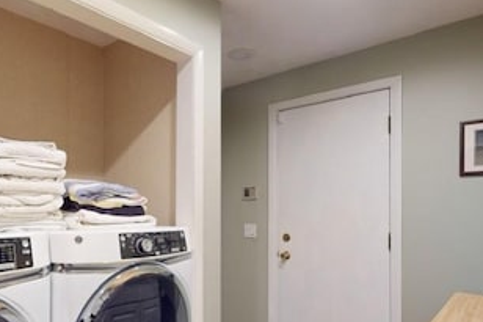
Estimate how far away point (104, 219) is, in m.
1.472
